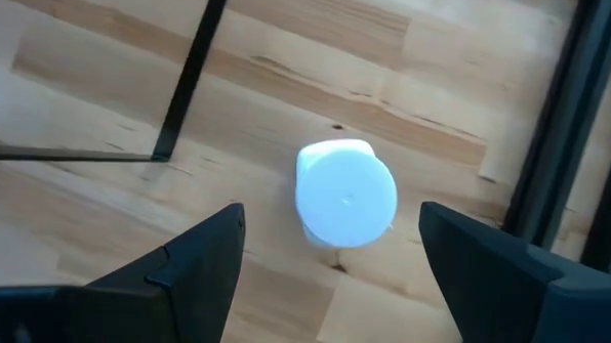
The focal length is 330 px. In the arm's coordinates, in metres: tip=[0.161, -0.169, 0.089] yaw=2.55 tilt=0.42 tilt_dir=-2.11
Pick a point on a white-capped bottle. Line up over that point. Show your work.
White-capped bottle: pixel (345, 196)
Going straight down, the gripper lands at: (335, 211)
Offset right in the picture ≈ 0.003 m
Offset up in the picture ≈ 0.006 m
Picture right, in the arm's axes = (cos(yaw), sin(yaw)) = (cos(2.55), sin(2.55)) = (-0.830, 0.558)
Picture up, in the arm's axes = (-sin(yaw), cos(yaw)) = (-0.558, -0.830)
Move = offset right × picture right + offset up × picture up = 0.003 × (-0.830, 0.558) + 0.006 × (-0.558, -0.830) = (-0.006, -0.003) m
Goal = tip + move = (0.161, -0.169) + (-0.006, -0.003) = (0.155, -0.172) m
Length of the move = √((-0.006)² + (-0.003)²) = 0.007 m
Lined up to begin with (within 0.02 m)? 0.007 < 0.02, so yes
